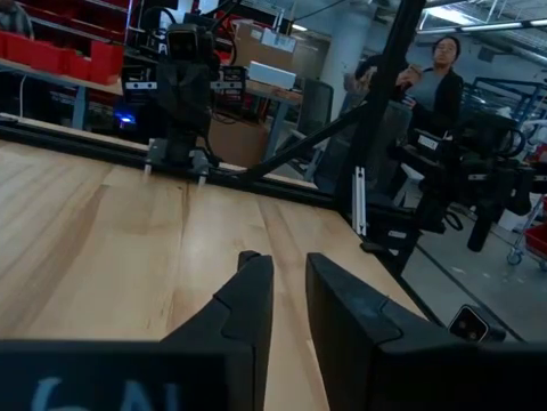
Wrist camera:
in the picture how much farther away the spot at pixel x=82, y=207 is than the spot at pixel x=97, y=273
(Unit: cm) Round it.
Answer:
13 centimeters
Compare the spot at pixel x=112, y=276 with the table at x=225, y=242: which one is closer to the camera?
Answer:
the spot at pixel x=112, y=276
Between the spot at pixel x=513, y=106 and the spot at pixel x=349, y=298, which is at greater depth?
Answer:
the spot at pixel x=513, y=106
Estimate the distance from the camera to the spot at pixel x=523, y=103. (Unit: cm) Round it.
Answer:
455 centimeters
